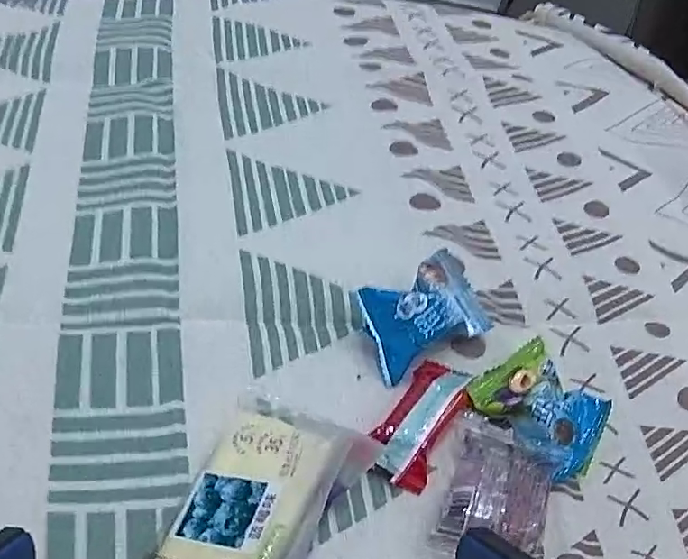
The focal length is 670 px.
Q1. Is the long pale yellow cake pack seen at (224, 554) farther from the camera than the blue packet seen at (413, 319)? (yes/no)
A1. no

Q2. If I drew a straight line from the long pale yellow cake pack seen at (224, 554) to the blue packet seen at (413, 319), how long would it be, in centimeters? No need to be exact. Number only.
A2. 13

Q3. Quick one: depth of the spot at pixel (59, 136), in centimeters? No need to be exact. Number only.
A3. 36

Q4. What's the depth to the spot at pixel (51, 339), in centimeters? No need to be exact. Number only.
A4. 27

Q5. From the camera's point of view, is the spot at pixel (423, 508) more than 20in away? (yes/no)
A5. no

